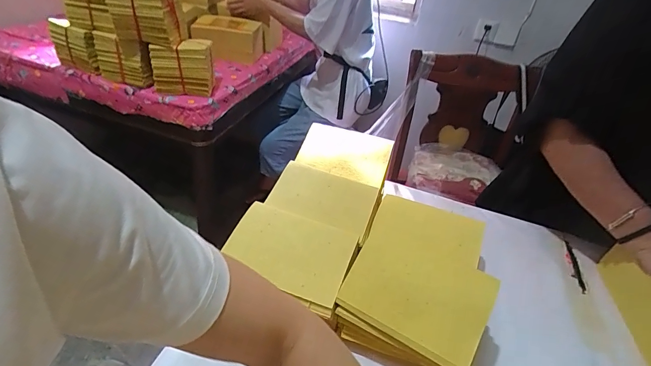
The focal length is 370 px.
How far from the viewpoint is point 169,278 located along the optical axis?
21.3 centimetres

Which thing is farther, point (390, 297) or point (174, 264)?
point (390, 297)

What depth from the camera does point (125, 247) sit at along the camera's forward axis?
19.0 centimetres

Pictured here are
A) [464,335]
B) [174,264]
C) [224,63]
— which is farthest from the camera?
[224,63]

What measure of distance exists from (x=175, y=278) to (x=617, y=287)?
0.69 m

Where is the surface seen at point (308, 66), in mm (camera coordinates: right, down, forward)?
(-90, -606, 1910)

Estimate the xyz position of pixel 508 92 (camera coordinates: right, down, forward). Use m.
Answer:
(0.658, -0.327, 1.320)

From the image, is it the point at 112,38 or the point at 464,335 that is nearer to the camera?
the point at 464,335

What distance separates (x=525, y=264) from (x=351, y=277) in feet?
1.24

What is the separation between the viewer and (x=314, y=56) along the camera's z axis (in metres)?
1.84

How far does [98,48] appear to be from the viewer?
45.40 inches

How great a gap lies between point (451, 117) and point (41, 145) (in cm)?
144.1

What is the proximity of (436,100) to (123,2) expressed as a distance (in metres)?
1.05

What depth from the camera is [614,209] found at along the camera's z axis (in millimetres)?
577

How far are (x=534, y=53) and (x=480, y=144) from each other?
756 millimetres

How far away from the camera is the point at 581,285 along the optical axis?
613 millimetres

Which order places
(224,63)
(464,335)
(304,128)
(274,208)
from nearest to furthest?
(464,335)
(274,208)
(224,63)
(304,128)

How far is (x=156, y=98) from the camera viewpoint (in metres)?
1.15

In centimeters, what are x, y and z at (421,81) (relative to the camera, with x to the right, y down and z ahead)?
(33.6, -35.3, 127.8)

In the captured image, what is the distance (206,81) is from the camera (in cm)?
117.8

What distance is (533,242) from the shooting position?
69.1 cm

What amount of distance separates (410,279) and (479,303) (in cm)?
8.3

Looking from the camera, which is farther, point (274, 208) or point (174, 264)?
point (274, 208)
